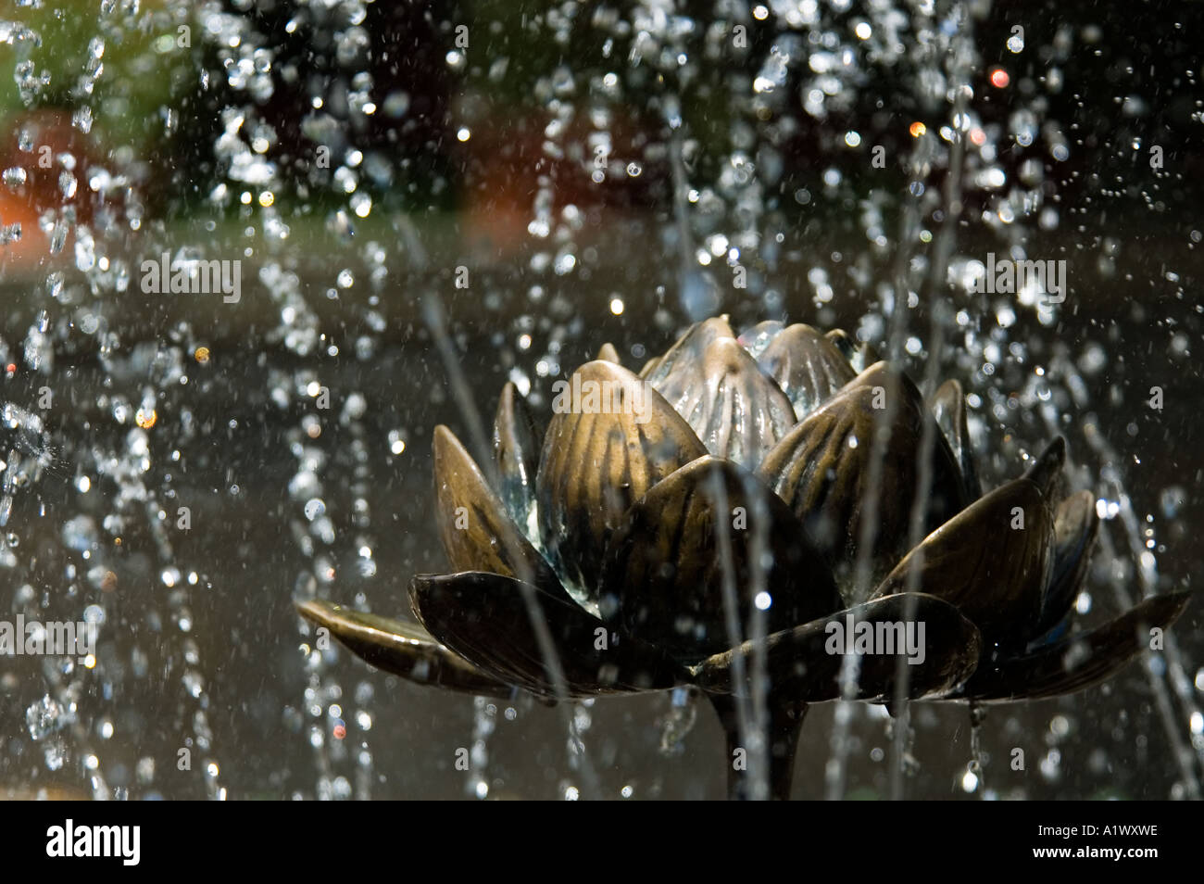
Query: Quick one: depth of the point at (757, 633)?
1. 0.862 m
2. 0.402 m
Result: 1.
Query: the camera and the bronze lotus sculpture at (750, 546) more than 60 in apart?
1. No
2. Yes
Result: 1.
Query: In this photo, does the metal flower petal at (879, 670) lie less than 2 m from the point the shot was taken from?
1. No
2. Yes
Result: 2.
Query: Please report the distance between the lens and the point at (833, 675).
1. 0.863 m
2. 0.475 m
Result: 1.
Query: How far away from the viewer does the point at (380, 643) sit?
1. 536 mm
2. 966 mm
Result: 2.
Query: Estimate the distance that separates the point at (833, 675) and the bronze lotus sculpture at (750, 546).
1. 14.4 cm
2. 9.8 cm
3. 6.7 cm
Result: 3.
